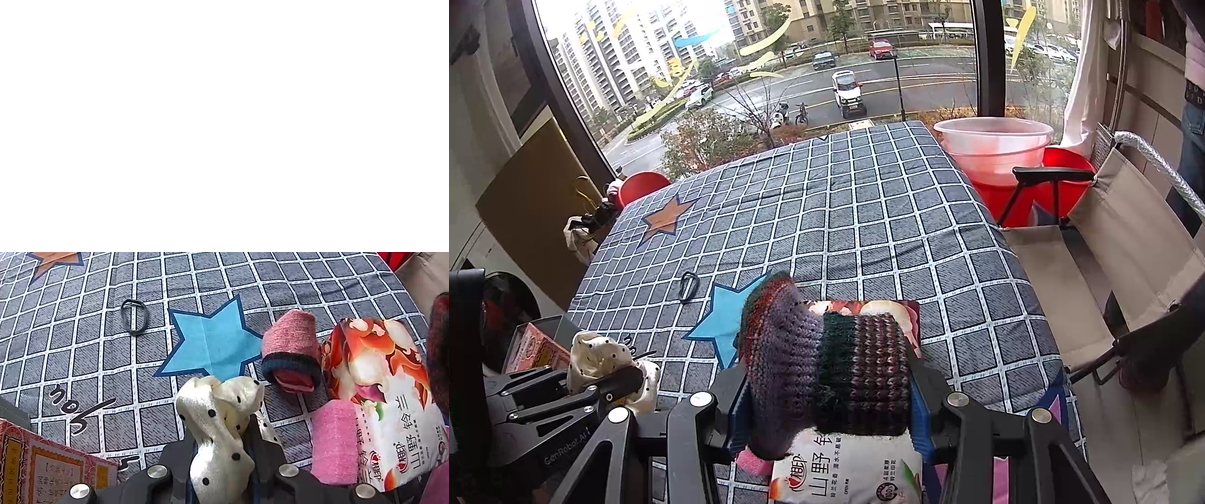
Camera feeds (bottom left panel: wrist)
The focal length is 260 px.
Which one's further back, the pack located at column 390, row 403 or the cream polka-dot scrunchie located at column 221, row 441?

the pack

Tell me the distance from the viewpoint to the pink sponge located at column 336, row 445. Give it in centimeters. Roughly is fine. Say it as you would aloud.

eighteen centimetres

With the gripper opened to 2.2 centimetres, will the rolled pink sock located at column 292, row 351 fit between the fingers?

nope

